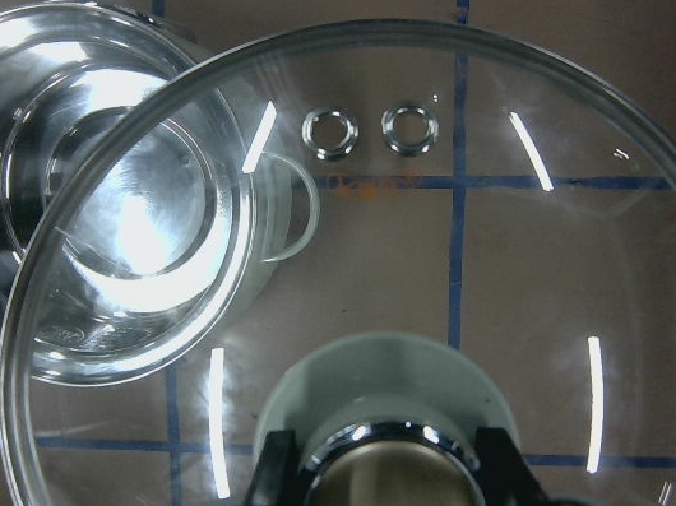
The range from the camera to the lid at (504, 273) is 48.2 cm.
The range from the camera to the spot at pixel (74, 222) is 19.6 cm.
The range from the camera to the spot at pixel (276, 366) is 48.8 cm.
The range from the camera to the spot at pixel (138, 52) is 36.5 cm.
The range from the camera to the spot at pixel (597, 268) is 47.1 cm.
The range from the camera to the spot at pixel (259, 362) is 48.3 cm.
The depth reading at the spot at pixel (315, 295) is 49.1 cm.
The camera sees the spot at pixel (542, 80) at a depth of 18.3 cm.
